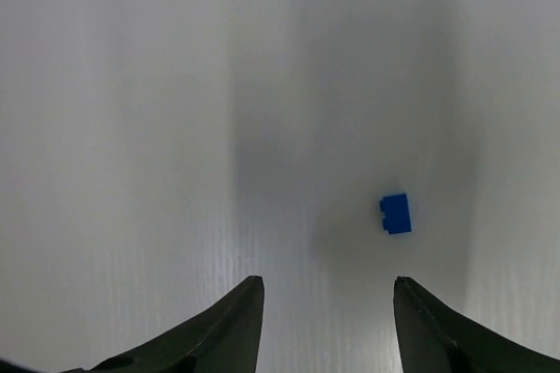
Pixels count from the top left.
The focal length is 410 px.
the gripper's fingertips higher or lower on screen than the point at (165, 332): higher
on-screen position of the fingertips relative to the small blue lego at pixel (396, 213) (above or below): below
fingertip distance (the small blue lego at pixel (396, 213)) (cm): 4.4
